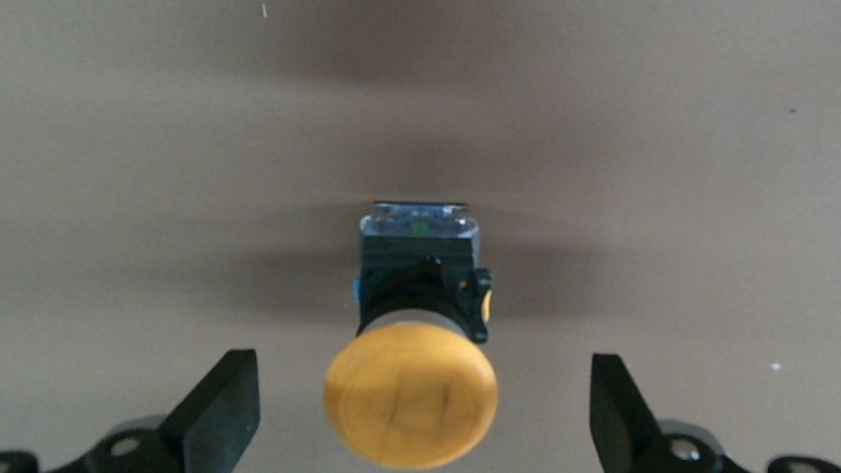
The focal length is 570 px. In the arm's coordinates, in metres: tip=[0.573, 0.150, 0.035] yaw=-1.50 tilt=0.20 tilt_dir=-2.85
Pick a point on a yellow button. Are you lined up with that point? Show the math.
Yellow button: at (410, 390)
Spot straight below the gripper: (430, 368)
Gap right in the image ≈ -0.003 m
Gap up in the image ≈ 0.025 m (measured parallel to the ground, though from here the point appears below the landing spot)
Image right, in the arm's axes = (cos(yaw), sin(yaw)) = (cos(-1.50), sin(-1.50)) = (0.071, -0.997)
Image up, in the arm's axes = (-sin(yaw), cos(yaw)) = (0.997, 0.071)
Move = gap right × image right + gap up × image up = -0.003 × (0.071, -0.997) + 0.025 × (0.997, 0.071) = (0.025, 0.005) m
Goal = tip + move = (0.573, 0.150) + (0.025, 0.005) = (0.598, 0.155) m
Distance to move = √(0.025² + 0.005²) = 0.025 m
Lined up (within 0.02 m)? 0.025 ≥ 0.02, so no
